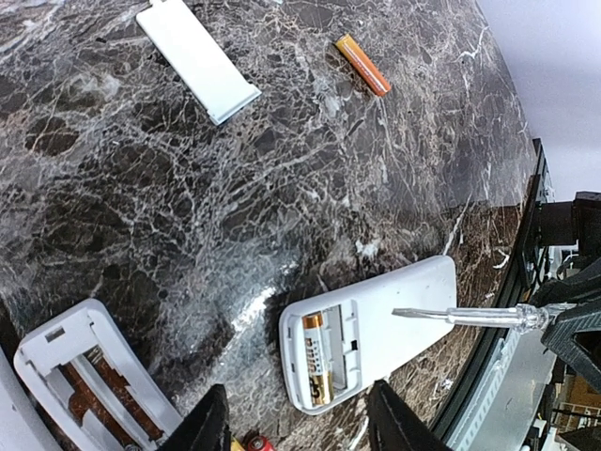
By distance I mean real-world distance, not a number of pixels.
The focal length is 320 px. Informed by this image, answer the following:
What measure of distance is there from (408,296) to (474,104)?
0.23 m

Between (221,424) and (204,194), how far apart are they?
0.08 metres

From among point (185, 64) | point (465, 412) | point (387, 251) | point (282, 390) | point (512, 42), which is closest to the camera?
point (185, 64)

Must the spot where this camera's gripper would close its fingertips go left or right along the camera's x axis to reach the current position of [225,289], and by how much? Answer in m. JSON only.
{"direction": "left", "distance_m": 0.029}

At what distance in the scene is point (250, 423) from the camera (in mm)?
127

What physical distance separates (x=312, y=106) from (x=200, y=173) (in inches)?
2.69

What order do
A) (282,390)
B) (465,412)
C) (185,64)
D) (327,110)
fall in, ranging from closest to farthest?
(185,64) < (282,390) < (327,110) < (465,412)

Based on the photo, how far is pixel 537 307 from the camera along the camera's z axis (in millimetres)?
112

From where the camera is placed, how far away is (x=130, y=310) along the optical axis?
10.3cm

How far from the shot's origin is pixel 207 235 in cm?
12.2

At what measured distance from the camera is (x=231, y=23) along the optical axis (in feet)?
0.42

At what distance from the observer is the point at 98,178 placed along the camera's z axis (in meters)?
0.10

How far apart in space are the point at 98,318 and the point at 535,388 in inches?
27.75

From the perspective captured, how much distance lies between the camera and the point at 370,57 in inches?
7.20

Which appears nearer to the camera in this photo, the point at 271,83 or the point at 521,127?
the point at 271,83

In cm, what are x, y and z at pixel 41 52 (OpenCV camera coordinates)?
(-9.4, -6.5, 8.3)

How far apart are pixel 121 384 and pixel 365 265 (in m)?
0.13

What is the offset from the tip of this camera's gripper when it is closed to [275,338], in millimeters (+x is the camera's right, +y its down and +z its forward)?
(-10, -4, 44)

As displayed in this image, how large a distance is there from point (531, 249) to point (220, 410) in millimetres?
433

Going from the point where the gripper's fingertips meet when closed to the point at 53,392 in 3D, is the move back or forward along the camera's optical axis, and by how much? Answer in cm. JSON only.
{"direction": "back", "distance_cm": 2.2}

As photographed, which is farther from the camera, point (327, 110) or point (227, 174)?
point (327, 110)

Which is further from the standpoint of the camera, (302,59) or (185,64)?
(302,59)

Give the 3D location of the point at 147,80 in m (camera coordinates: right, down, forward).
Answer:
(-0.056, -0.057, 0.108)

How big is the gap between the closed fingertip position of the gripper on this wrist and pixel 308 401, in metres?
0.04

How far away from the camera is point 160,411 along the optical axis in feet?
0.29

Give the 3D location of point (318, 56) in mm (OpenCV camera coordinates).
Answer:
(14, -92, 158)

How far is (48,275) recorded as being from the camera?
0.09 metres
